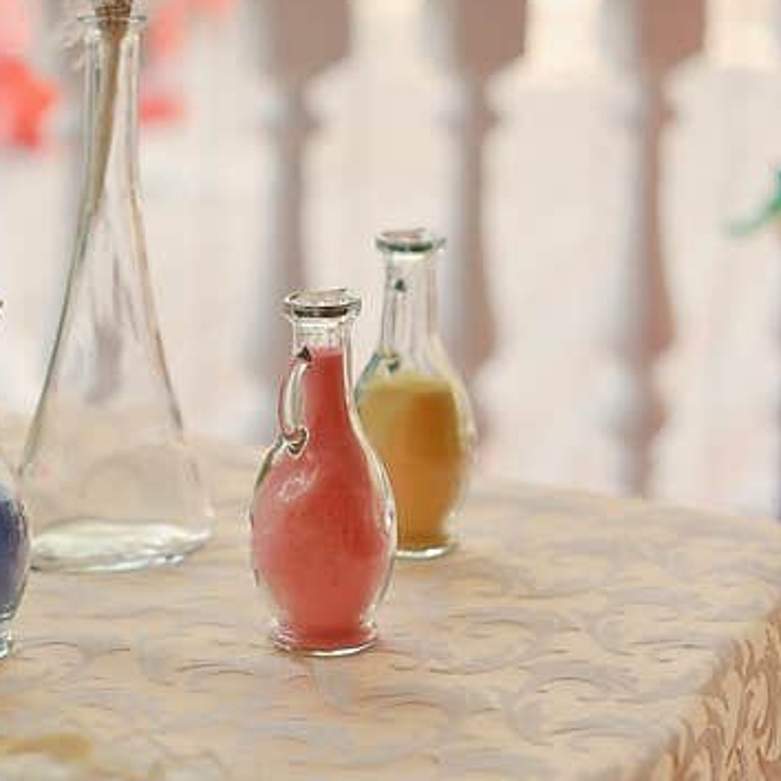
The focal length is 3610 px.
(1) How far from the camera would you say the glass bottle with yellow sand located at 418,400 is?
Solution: About 153.7 centimeters
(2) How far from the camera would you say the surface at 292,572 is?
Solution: About 140.9 centimeters
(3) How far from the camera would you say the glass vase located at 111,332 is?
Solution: About 152.0 centimeters
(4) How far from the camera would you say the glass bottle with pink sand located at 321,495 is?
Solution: About 140.0 centimeters
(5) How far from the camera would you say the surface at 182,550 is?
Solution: About 154.7 centimeters
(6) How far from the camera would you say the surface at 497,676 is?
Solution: About 139.7 centimeters
